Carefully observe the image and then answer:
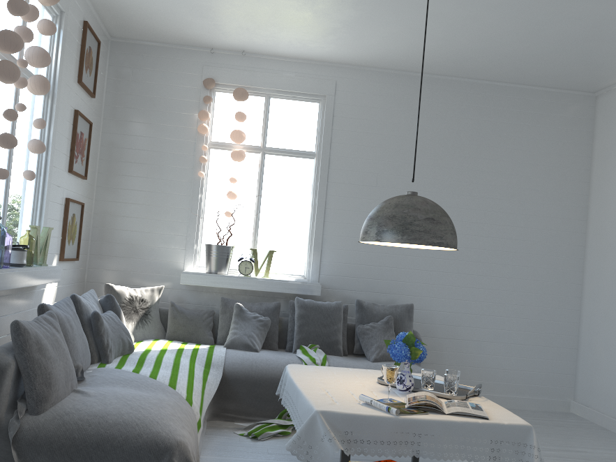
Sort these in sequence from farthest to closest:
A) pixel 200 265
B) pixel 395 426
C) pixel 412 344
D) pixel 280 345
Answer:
pixel 200 265 → pixel 280 345 → pixel 412 344 → pixel 395 426

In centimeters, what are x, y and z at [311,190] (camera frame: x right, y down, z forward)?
(4, -45, 696)

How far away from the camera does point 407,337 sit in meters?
3.70

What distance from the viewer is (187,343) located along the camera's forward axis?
19.7 feet

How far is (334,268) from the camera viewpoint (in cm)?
689

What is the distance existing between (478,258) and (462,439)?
4229 mm

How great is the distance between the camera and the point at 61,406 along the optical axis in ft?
10.9

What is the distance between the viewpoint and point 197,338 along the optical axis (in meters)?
6.16

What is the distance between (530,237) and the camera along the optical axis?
7.15m

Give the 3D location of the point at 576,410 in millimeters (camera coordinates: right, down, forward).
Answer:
(3015, 2011, 7005)

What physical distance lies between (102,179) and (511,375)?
5054 millimetres

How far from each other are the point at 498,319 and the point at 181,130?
13.6 feet

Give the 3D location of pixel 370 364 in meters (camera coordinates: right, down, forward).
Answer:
(0.59, 1.26, 5.84)

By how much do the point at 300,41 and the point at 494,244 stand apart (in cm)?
313

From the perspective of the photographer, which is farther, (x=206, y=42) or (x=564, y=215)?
(x=564, y=215)

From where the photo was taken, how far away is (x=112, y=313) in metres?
5.01

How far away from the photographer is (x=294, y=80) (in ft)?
22.7

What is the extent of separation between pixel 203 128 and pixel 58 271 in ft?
7.81

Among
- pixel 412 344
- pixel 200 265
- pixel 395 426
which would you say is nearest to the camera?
pixel 395 426

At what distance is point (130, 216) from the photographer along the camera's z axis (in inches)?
262

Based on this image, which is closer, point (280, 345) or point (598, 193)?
point (280, 345)

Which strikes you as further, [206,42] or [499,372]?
[499,372]

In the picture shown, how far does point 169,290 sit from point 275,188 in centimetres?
162
